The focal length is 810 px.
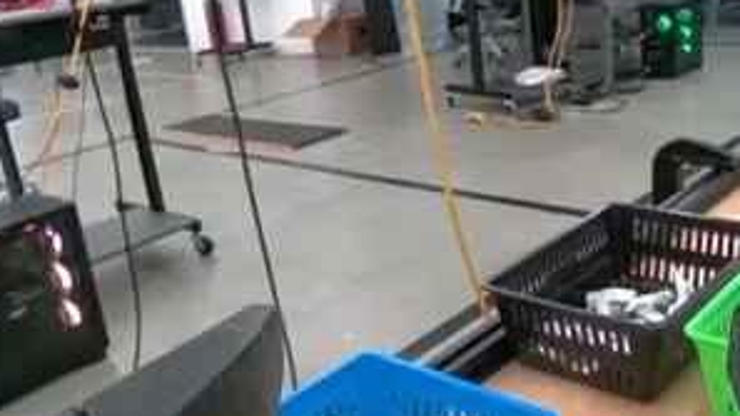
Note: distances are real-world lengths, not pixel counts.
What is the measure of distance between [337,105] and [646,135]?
1779mm

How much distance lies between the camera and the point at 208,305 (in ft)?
7.735

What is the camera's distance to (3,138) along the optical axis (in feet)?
8.697

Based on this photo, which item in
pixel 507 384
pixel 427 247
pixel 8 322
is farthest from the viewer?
pixel 427 247

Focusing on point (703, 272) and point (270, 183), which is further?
point (270, 183)

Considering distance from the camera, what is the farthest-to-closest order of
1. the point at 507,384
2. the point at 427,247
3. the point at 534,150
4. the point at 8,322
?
the point at 534,150 → the point at 427,247 → the point at 8,322 → the point at 507,384

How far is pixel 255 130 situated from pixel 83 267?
1.986m

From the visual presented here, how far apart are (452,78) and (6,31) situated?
2.390 m

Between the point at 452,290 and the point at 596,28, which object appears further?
the point at 596,28

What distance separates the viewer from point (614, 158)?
297.7 centimetres

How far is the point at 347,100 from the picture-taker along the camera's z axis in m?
4.414

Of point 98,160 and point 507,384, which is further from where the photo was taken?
point 98,160

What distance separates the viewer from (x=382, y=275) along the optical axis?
237.7 cm

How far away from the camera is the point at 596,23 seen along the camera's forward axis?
377.1 centimetres

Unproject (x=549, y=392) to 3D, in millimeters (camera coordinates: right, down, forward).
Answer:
(95, 97, 423)

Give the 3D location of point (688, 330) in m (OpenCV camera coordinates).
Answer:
(0.146, 0.056, 0.360)

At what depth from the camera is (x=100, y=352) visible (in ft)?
7.287

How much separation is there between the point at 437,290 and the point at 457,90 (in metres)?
2.039

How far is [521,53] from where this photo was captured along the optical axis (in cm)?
412.5

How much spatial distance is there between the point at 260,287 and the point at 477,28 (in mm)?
2044

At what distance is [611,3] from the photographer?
3.738 meters

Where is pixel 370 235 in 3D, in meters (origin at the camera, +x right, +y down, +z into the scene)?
(0.006, 0.089, 2.685)

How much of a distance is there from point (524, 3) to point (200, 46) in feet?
7.690
